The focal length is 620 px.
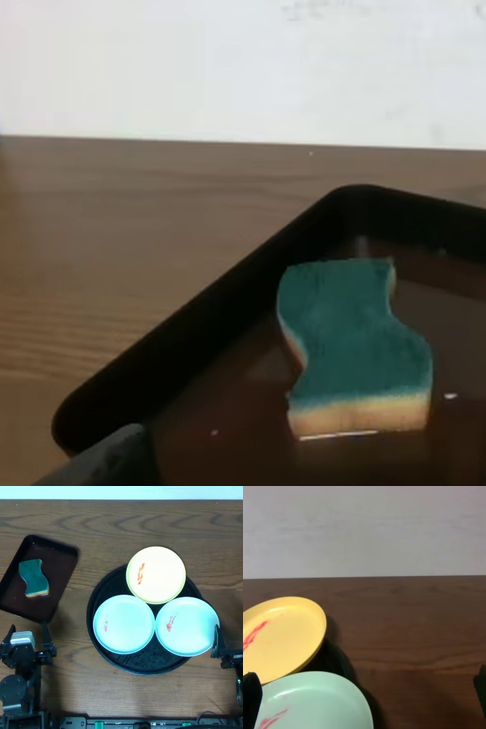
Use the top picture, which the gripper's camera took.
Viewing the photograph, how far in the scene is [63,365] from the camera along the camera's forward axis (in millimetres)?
392

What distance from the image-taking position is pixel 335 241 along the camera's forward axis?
17.47 inches

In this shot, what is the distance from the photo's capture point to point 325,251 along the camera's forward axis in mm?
435

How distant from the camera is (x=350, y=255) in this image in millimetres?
438

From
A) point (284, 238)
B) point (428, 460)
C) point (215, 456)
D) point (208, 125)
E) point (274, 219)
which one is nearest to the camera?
point (428, 460)

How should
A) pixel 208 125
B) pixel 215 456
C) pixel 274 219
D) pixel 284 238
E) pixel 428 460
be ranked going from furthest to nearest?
pixel 208 125 → pixel 274 219 → pixel 284 238 → pixel 215 456 → pixel 428 460

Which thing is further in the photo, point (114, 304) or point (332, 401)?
point (114, 304)

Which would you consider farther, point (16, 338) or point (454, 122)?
point (454, 122)

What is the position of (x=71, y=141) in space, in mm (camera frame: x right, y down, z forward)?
(-179, -110, 725)

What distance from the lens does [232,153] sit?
63.7cm

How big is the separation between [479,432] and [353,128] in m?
0.371

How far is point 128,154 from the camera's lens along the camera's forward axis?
2.202ft

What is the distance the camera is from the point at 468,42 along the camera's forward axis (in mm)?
511

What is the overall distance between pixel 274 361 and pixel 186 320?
54 mm

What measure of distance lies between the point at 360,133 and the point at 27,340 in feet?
1.122

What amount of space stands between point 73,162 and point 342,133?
0.889 feet

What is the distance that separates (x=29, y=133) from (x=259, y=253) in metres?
0.454

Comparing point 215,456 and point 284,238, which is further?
point 284,238

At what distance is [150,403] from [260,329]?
79 mm

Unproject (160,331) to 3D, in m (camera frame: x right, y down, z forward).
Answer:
(-0.042, 0.047, 0.349)

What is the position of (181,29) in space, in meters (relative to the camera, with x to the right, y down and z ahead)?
(-0.055, -0.202, 0.612)

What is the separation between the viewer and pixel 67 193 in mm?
607

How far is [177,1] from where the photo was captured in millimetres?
599
